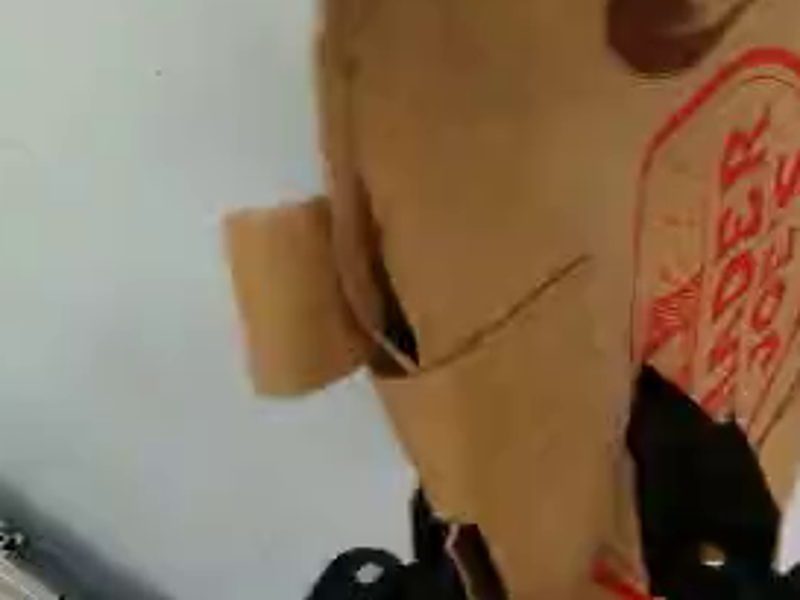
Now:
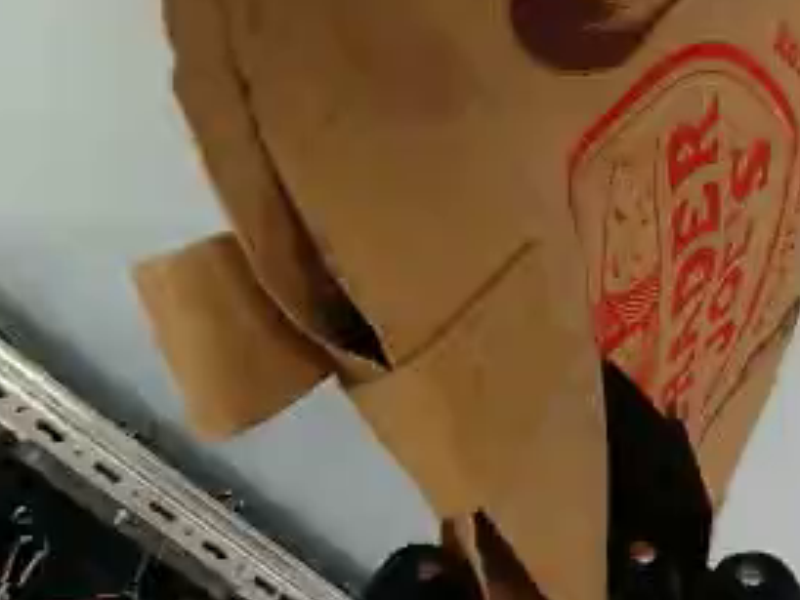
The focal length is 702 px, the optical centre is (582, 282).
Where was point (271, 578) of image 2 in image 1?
out of view
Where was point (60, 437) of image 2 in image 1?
out of view
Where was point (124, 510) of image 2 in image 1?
out of view
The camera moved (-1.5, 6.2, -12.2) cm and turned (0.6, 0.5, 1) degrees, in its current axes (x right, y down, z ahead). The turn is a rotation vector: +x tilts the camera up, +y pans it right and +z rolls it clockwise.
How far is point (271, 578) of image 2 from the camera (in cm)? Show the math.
Match in image 1: out of view, so can't triangulate
Depth: about 57.9 cm
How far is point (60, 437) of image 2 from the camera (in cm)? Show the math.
Match in image 1: out of view, so can't triangulate
Depth: about 53.4 cm
